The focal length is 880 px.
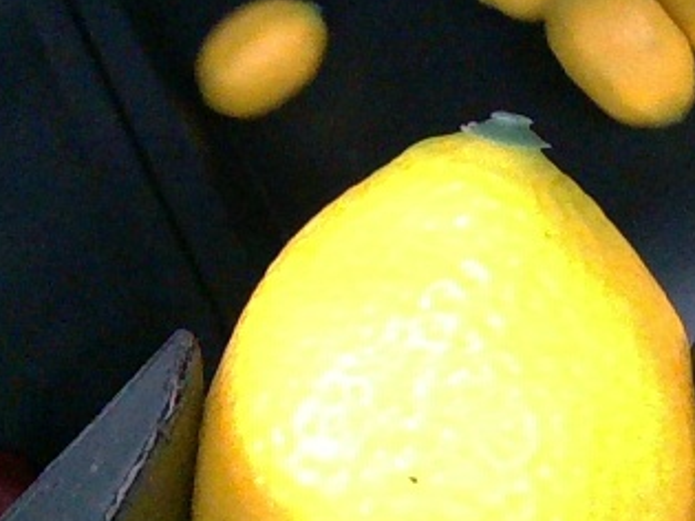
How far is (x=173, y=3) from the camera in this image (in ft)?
1.922

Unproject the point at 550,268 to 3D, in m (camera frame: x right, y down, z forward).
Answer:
(0.020, 0.001, 0.085)

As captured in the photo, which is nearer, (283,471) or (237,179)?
(283,471)

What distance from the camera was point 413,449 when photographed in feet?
0.256

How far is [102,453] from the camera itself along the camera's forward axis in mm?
79

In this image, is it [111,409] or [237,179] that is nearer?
[111,409]

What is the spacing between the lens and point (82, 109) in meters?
0.519

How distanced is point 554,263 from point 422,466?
24 mm

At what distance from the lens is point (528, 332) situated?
8.2 centimetres

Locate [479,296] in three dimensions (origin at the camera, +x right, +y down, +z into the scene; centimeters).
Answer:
(1.2, 0.3, 8.3)

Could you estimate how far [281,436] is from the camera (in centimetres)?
8.2

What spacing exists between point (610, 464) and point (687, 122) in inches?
15.05

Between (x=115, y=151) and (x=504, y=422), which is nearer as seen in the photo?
(x=504, y=422)

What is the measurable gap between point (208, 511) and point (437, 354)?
2.7 centimetres

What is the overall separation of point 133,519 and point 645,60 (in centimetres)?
37.2

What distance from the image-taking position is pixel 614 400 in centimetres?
8.2

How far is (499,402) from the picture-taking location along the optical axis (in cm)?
7.9

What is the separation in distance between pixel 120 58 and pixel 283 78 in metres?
0.099

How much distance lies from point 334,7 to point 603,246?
0.466 meters

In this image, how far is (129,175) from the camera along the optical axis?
48.8cm

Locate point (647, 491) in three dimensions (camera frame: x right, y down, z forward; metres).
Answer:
(0.027, 0.021, 0.081)
